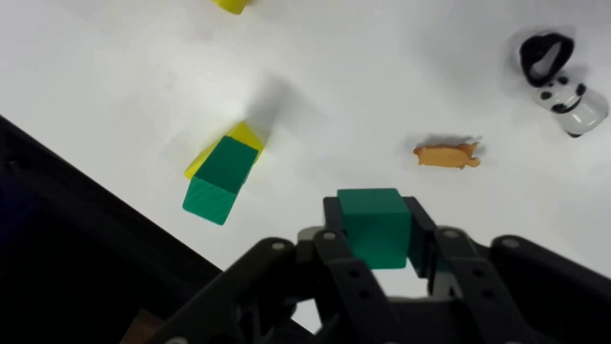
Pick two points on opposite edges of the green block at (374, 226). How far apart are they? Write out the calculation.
Physical size ≈ 3.7 cm
Endpoints: (374, 189), (375, 268)
Apparent size = √((375 - 374)² + (268 - 189)²) = 79 px
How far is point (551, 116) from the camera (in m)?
0.256
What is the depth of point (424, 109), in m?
0.265
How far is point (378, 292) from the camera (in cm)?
9.0
